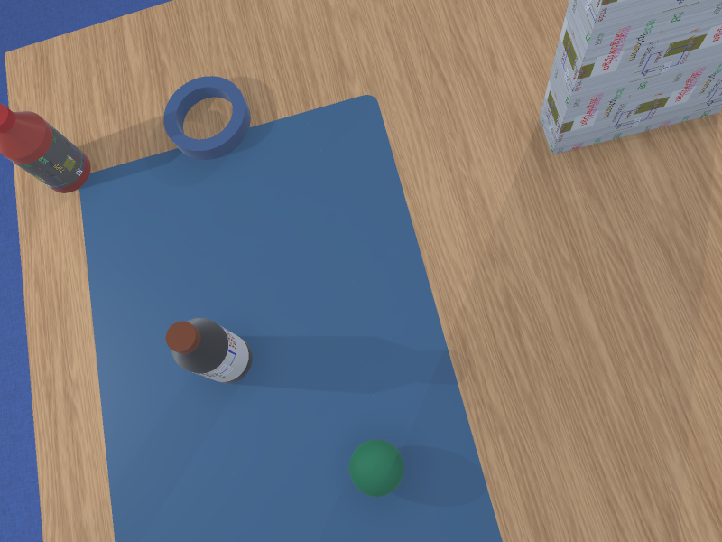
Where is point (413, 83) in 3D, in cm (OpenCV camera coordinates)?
(6.8, -24.1, 81.2)

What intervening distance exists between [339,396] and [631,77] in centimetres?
44.9

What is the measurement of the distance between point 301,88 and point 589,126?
36.5 cm

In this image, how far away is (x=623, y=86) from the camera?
2.098 ft

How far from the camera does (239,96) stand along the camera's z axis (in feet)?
2.667

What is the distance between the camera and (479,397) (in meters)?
0.687

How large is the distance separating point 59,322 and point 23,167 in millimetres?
193

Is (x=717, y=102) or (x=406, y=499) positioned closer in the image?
(x=406, y=499)

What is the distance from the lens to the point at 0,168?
1.977 metres

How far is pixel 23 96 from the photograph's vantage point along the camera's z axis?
2.921 ft

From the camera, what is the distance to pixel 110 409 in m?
0.739

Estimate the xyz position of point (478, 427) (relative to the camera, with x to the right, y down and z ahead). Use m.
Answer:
(0.126, 0.168, 0.678)

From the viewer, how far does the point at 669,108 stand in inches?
27.86

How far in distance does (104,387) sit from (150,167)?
287 millimetres

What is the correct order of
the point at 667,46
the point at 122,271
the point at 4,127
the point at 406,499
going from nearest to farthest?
the point at 667,46 → the point at 406,499 → the point at 4,127 → the point at 122,271

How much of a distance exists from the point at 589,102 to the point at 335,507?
50.3cm

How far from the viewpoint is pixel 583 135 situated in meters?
0.727

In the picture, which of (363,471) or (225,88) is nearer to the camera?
(363,471)

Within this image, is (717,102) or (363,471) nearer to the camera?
(363,471)

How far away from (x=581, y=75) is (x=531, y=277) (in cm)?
22.6

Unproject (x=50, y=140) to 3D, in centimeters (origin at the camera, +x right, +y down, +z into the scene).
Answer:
(-37.1, -15.6, 75.4)

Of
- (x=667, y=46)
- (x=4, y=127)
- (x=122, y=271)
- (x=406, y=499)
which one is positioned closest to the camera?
(x=667, y=46)

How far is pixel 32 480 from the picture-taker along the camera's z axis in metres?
1.673
